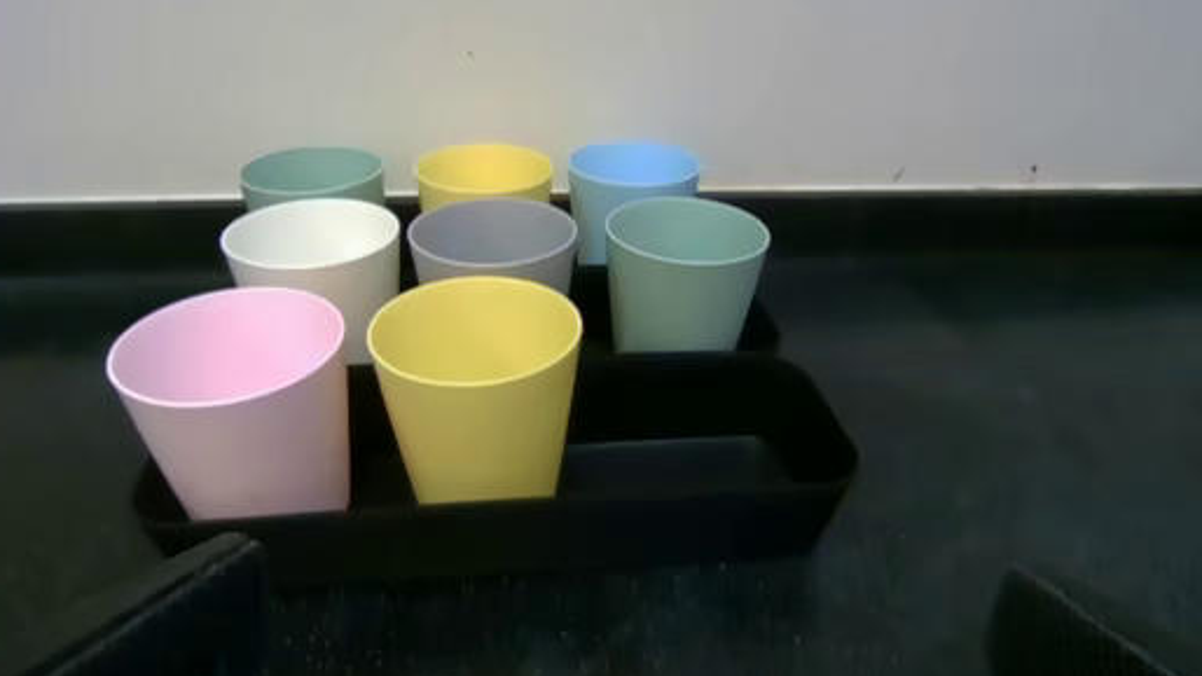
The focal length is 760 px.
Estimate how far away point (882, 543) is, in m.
0.304
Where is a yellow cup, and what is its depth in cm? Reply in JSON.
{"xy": [473, 338], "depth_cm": 29.9}
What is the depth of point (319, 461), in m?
0.266
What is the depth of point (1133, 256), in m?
0.545
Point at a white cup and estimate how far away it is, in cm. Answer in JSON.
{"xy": [312, 244], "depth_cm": 35.6}
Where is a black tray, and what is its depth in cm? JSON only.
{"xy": [712, 452], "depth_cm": 35.0}
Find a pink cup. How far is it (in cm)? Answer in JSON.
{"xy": [223, 368], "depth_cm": 27.9}
